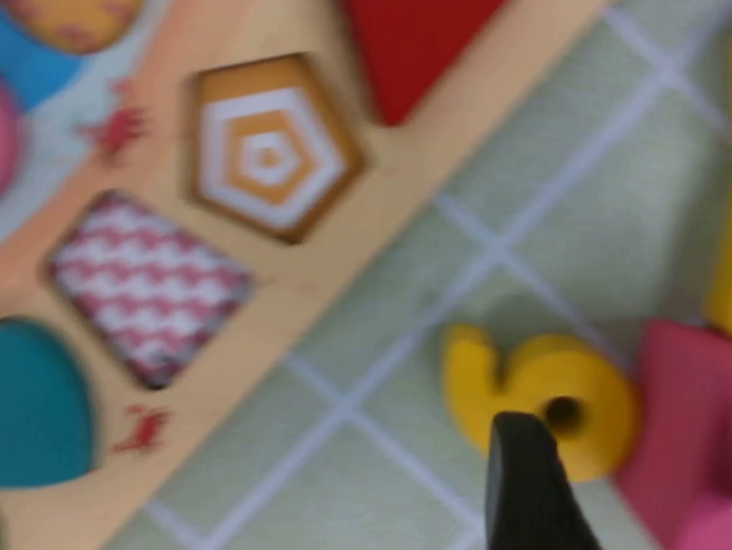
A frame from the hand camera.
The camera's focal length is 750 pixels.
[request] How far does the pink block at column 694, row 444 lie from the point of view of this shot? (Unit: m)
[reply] Somewhere near 0.128 metres.
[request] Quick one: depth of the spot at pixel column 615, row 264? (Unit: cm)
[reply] About 15.4 centimetres from the camera.
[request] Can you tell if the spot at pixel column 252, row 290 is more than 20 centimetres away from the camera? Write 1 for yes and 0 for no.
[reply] 0
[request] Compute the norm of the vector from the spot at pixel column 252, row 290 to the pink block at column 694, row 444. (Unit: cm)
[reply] 8.6 centimetres or so.
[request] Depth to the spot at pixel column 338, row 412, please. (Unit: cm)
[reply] I'd say 16.3 centimetres.
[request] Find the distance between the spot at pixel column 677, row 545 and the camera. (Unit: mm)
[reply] About 129 millimetres from the camera.
